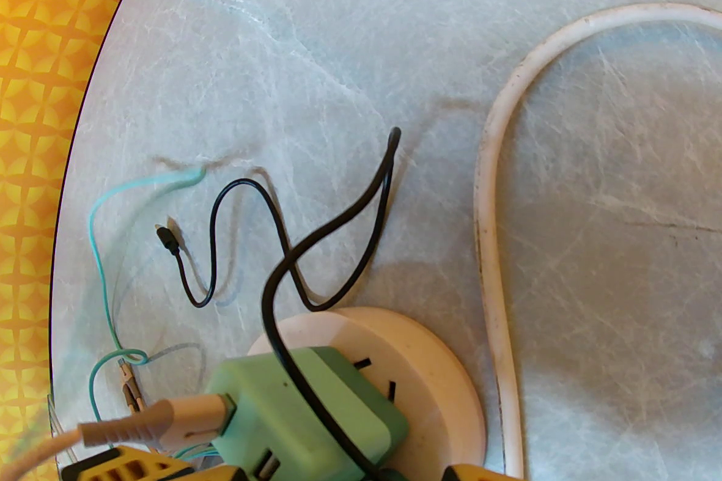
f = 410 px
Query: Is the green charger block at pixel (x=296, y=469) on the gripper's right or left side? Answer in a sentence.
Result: The side of the gripper that the green charger block at pixel (x=296, y=469) is on is the left.
